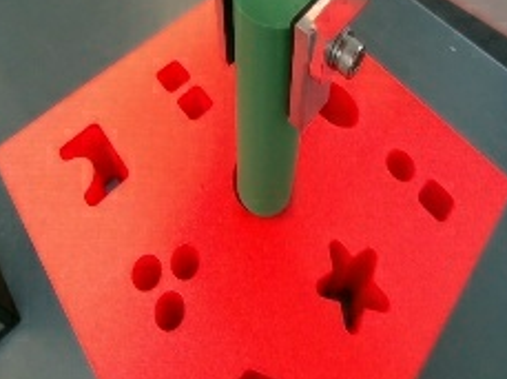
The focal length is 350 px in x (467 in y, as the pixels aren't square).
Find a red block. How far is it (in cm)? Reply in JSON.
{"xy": [182, 302], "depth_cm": 17.5}
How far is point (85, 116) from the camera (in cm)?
22.1
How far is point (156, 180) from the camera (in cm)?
20.3
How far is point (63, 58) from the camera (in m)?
0.310
